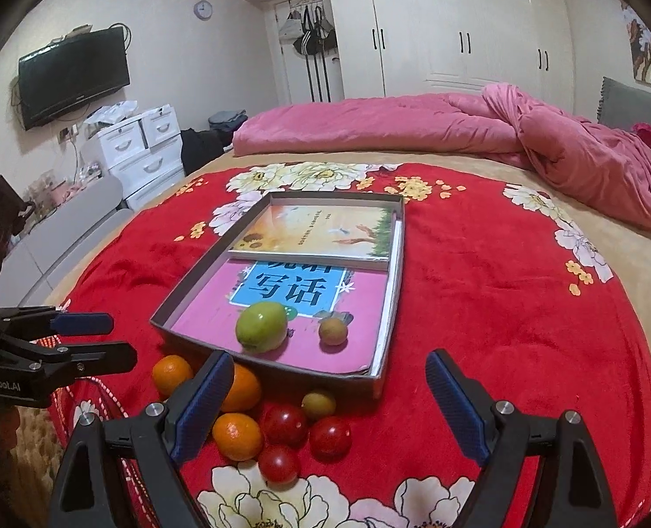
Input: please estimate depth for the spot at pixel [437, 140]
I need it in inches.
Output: 25.1 inches
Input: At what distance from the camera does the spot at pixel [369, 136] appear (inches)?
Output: 27.0 inches
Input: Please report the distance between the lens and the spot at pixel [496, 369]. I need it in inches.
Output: 7.0 inches
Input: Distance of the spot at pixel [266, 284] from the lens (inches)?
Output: 11.7 inches
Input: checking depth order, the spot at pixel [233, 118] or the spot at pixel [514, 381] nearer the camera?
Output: the spot at pixel [514, 381]
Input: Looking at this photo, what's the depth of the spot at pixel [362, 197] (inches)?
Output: 16.1 inches
